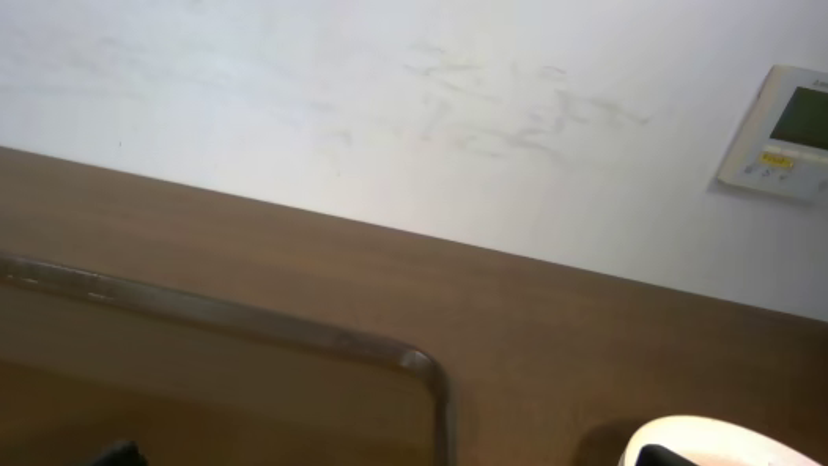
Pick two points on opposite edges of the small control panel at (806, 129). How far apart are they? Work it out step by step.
True span ≈ 13.0 cm
Endpoints: (791, 198), (819, 73)
Span in the image = √((819 − 791)² + (198 − 73)²) = 128 px
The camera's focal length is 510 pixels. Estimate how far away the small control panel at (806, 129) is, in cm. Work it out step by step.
Depth = focal length × true span / span in the image = 510 × 13.0 / 128 = 51.8 cm
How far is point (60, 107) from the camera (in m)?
0.60
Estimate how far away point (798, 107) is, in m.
0.52
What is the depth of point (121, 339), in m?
0.36
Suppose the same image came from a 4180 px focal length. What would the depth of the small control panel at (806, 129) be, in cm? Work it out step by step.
Depth = focal length × true span / span in the image = 4180 × 13.0 / 128 = 424.5 cm
